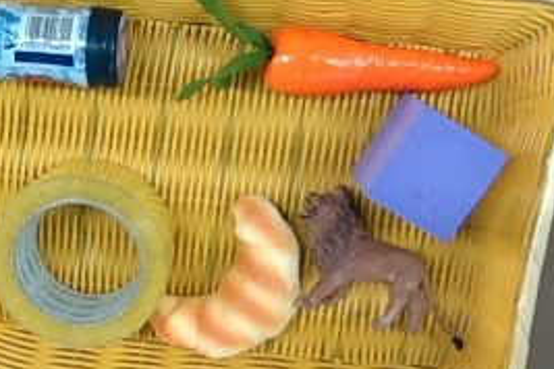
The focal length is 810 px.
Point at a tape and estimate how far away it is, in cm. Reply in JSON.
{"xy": [61, 314], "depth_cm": 50.8}
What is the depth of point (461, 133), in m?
0.45
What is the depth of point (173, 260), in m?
0.55
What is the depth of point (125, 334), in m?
0.50
